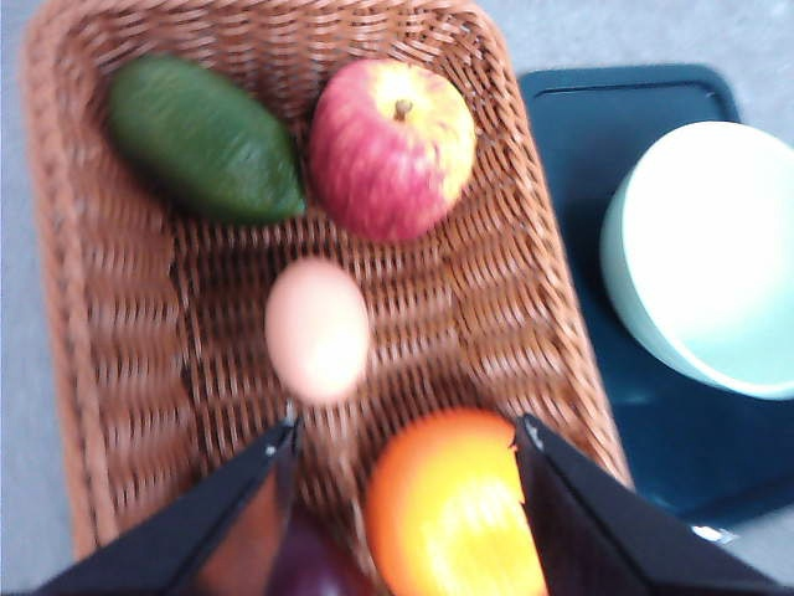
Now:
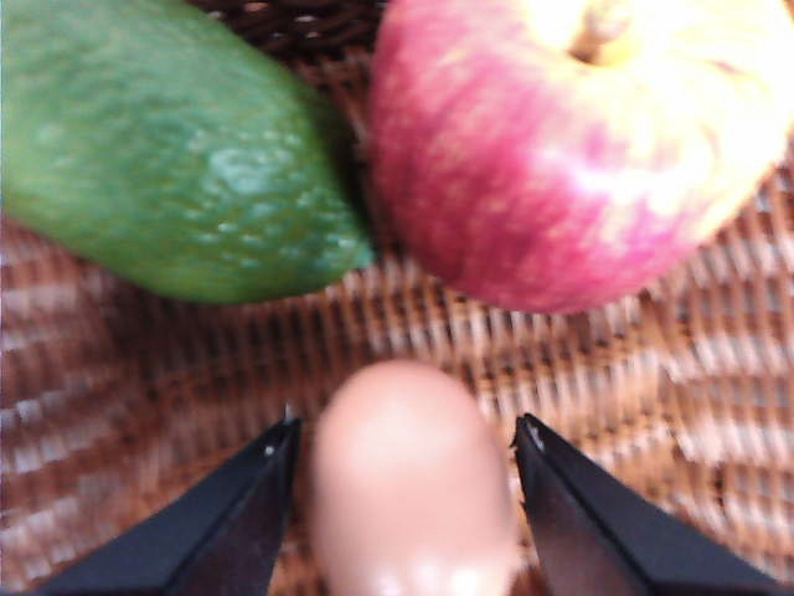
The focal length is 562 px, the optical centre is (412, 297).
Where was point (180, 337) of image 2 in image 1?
[190, 254]
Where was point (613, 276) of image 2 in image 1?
[409, 204]
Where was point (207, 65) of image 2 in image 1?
[245, 107]
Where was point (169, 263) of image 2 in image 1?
[215, 189]
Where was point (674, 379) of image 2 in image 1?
[458, 297]
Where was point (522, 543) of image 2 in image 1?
[376, 383]
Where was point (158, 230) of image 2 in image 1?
[215, 171]
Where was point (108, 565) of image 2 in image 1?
on the gripper
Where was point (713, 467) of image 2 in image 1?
[476, 341]
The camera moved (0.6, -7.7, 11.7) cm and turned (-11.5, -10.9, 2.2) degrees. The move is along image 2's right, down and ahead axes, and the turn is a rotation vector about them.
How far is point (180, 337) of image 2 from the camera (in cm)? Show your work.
In image 1: (190, 254)
Lens distortion: small
Without the rotation = (190, 254) rotated by (11.5, 10.9, -2.2) degrees = (298, 149)
Shift in y = 149 − 337 = -188 px
Pixels from centre = 149 − 297 = -148 px
Depth = (focal length × move down − pixels from centre × move ahead) ÷ shift = (562 × (-7.7) − (-148) × 11.7) ÷ (-188) = (-4327.4 − (-1731.6)) ÷ (-188) = -2595.8 ÷ (-188) = 13.8 cm
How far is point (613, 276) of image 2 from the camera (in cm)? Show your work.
In image 1: (409, 204)
Lens distortion: small
Without the rotation = (409, 204) rotated by (11.5, 10.9, -2.2) degrees = (514, 77)
Shift in y = 77 − 276 = -199 px
Pixels from centre = 77 − 297 = -220 px
Depth = (focal length × move down − pixels from centre × move ahead) ÷ shift = (562 × (-7.7) − (-220) × 11.7) ÷ (-199) = (-4327.4 − (-2574)) ÷ (-199) = -1753.4 ÷ (-199) = 8.8 cm
